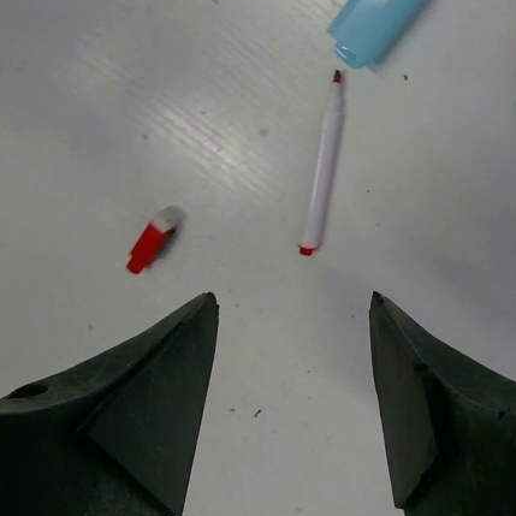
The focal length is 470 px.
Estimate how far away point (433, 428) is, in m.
0.069
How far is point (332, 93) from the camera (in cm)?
21.3
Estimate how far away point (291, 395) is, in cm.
27.5
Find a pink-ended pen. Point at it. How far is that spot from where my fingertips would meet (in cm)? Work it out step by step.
Where the fingertips would meet: at (290, 306), depth ≈ 14.9 cm
Pink-ended pen: at (334, 111), depth ≈ 21.6 cm
Forward = object depth − fingertip depth = 21.6 − 14.9 = 6.7 cm
Right of the fingertips ≈ 1.8 cm
Down from the fingertips ≈ -8.1 cm
Straight-line distance = √(forward² + right² + down²) = √(6.7² + 1.8² + (-8.1)²) = 10.7 cm
